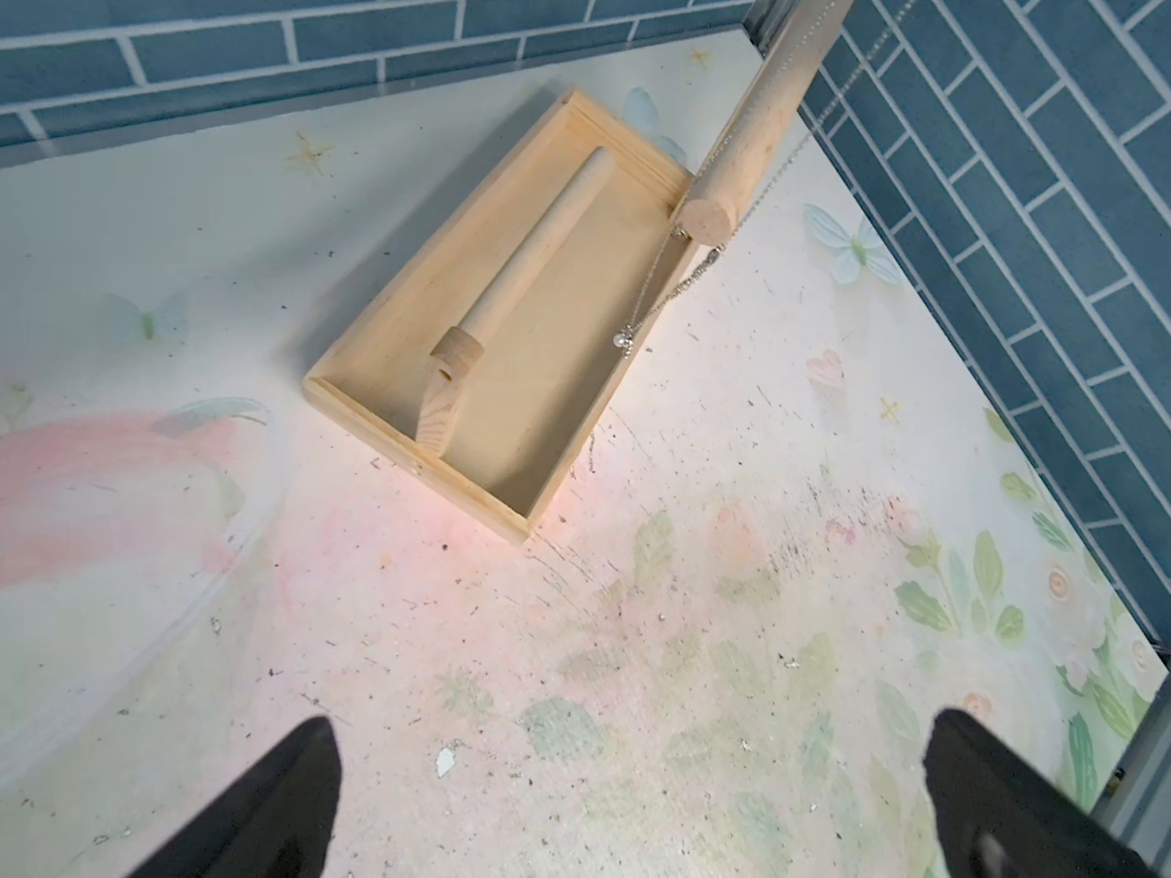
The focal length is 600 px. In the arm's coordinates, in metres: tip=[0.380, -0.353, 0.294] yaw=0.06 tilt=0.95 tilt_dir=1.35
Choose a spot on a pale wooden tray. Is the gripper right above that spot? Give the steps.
Pale wooden tray: pixel (548, 374)
Where the gripper would land: (448, 687)
Gap right in the picture ≈ 0.043 m
Gap up in the picture ≈ 0.183 m
Picture right, in the arm's axes = (cos(yaw), sin(yaw)) = (cos(0.06), sin(0.06)) = (0.998, 0.060)
Picture up, in the arm's axes = (-sin(yaw), cos(yaw)) = (-0.060, 0.998)
Move = gap right × picture right + gap up × picture up = 0.043 × (0.998, 0.060) + 0.183 × (-0.060, 0.998) = (0.032, 0.185) m
Target = tip + move = (0.380, -0.353) + (0.032, 0.185) = (0.412, -0.168) m
Length of the move = √(0.032² + 0.185²) = 0.188 m
Lined up (within 0.02 m)? 0.188 ≥ 0.02, so no
